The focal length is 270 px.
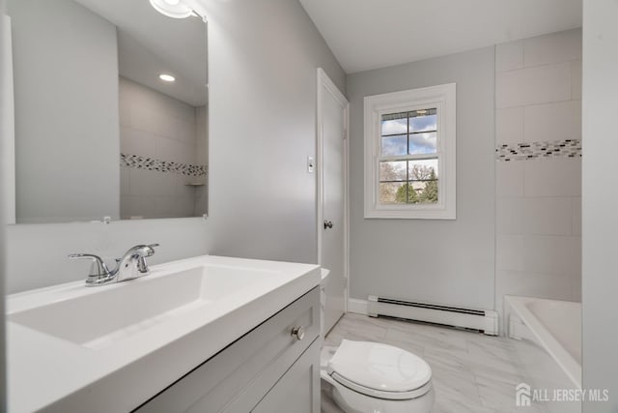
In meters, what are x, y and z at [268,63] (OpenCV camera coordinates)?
(-0.22, -0.79, 1.52)

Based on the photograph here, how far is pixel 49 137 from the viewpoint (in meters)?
0.67

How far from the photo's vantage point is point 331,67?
247cm

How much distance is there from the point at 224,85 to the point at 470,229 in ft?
7.62

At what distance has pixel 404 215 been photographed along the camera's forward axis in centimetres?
266

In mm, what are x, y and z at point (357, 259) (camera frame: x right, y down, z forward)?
(507, 552, 2846)

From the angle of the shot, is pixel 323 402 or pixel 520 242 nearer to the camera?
pixel 323 402

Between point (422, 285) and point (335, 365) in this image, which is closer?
point (335, 365)

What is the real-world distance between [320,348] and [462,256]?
204 cm

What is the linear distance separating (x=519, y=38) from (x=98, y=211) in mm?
3122

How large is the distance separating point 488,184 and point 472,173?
0.15 meters

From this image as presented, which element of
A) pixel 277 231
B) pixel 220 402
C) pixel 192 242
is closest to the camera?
pixel 220 402

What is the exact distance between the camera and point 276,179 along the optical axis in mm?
1573

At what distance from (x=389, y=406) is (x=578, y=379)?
0.76 metres

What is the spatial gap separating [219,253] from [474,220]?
88.2 inches

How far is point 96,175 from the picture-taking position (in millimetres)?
768

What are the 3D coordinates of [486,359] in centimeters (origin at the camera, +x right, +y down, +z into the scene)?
(127, 109, 196)

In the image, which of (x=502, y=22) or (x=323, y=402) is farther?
(x=502, y=22)

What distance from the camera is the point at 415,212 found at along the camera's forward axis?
2.62 m

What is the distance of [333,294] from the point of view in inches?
97.6

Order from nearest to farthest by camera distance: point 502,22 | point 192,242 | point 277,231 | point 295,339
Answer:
point 295,339 → point 192,242 → point 277,231 → point 502,22

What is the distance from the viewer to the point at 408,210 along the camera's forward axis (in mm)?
2650

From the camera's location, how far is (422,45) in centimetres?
238
